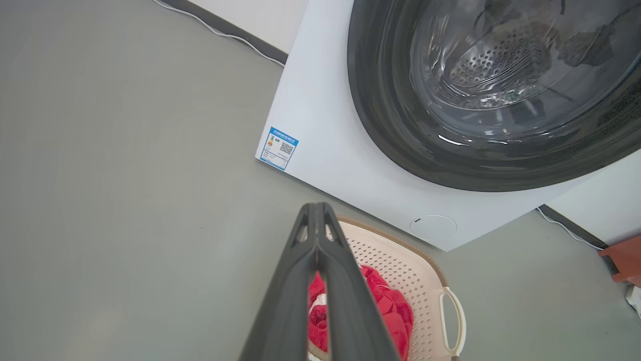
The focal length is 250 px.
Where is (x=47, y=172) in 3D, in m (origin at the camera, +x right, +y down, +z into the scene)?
(-0.418, -0.028, 0.358)

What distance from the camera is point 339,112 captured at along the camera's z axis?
17.85 inches

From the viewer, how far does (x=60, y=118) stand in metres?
0.41

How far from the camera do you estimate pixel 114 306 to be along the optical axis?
12.69 inches

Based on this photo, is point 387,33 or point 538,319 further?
point 538,319

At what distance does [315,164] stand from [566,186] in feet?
1.63

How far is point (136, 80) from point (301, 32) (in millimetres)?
420

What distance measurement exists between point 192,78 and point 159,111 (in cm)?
16.5

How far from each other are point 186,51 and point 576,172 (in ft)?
3.08

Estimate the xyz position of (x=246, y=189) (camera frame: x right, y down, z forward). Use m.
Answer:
(-0.157, -0.004, 0.528)

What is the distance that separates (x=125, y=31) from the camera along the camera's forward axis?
1.990 feet

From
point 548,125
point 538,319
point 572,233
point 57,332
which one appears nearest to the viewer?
point 57,332

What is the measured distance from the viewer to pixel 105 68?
0.51 metres

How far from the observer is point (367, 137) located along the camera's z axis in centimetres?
47.7

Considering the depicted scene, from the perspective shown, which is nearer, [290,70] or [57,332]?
[57,332]

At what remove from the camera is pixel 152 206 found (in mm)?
416

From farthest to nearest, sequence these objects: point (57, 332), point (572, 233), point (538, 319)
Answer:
point (572, 233) > point (538, 319) > point (57, 332)

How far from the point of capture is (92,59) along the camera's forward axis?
0.51 meters

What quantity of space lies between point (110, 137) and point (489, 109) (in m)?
0.68

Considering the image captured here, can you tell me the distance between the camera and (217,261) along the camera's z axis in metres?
0.42

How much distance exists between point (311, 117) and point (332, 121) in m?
0.04

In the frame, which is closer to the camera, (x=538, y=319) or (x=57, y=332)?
(x=57, y=332)

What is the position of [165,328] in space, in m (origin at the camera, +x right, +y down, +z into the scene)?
(-0.219, 0.194, 0.339)
